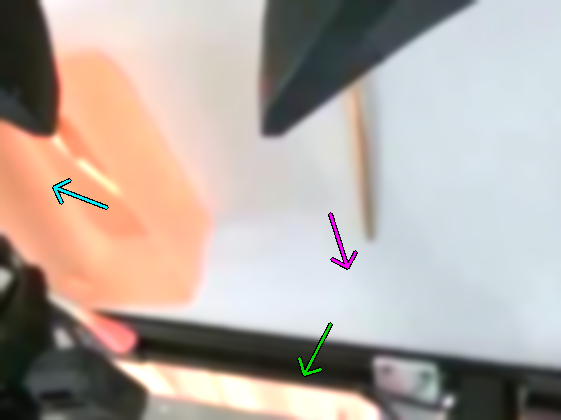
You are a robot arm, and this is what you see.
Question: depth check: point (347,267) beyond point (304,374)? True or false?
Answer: False

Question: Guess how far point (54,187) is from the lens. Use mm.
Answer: 459 mm

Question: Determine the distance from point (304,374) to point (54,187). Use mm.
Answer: 285 mm

